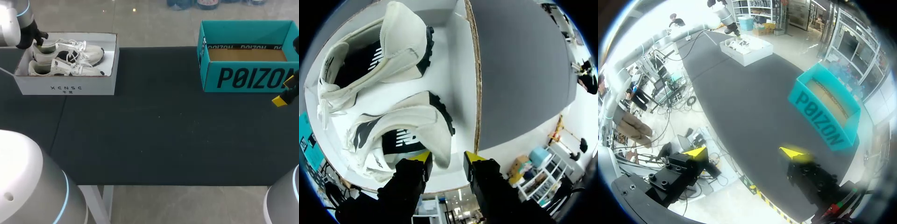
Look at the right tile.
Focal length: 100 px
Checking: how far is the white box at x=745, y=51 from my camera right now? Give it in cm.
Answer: Roughly 72.3 centimeters.
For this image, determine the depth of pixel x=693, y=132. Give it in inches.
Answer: Roughly 50.4 inches.
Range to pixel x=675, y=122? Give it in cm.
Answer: Roughly 140.4 centimeters.
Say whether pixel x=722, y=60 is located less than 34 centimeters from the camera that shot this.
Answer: No.
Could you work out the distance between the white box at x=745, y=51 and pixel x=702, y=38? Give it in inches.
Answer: Roughly 41.4 inches.
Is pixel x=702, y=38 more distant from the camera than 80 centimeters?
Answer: Yes.
